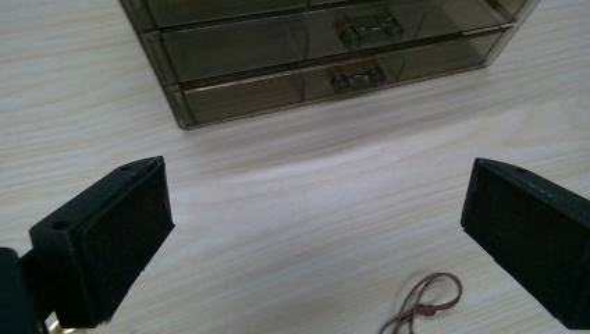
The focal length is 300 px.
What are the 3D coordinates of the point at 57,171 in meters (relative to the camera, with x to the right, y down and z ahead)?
(-0.141, 0.003, 0.179)

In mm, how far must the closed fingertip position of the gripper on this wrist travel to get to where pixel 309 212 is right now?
63

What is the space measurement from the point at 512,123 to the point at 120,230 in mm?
244

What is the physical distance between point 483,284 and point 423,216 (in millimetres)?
44

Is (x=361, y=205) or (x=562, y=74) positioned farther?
(x=562, y=74)

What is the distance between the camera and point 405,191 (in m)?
0.180

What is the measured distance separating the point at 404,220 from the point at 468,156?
0.218 ft

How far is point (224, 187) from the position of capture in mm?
178

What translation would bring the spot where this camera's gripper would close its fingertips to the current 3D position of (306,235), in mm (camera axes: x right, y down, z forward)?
(-3, 32, 53)

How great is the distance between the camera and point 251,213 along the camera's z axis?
0.171m

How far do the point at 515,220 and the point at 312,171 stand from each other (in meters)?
0.119

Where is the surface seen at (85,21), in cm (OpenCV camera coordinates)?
(-17.0, -11.9, 24.4)

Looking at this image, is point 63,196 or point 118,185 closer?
point 118,185

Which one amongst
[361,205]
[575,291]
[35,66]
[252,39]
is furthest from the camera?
[35,66]

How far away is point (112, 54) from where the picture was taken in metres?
0.227

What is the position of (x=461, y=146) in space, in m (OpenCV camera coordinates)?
(0.111, -0.013, 0.197)

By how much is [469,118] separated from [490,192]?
15.2cm

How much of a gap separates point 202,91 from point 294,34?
0.198 feet

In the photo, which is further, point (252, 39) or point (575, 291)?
point (252, 39)

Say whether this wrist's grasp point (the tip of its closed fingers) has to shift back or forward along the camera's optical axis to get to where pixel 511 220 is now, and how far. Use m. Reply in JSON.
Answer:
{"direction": "back", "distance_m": 0.038}

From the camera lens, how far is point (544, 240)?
0.067 meters

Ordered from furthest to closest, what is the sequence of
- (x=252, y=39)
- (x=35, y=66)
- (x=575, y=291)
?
(x=35, y=66) → (x=252, y=39) → (x=575, y=291)

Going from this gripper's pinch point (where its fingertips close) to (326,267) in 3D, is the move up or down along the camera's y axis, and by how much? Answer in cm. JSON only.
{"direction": "down", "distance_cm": 4.7}

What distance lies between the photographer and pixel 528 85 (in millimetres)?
228

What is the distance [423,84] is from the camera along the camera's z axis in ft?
0.734

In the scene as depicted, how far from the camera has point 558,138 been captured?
20.4 centimetres

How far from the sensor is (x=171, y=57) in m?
0.148
